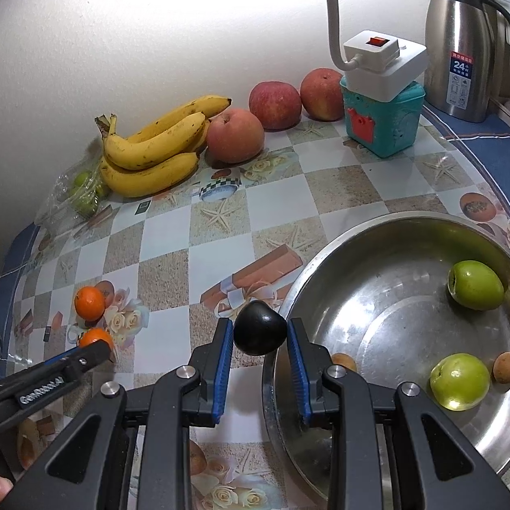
From the camera's view, does putting your hand on the right side of the dark plum @ (259, 333) and pushing move the dark plum @ (259, 333) toward the white power strip @ (385, 75)? no
From the camera, which is not to the left of the other, the white power strip @ (385, 75) or the dark plum @ (259, 333)? the white power strip
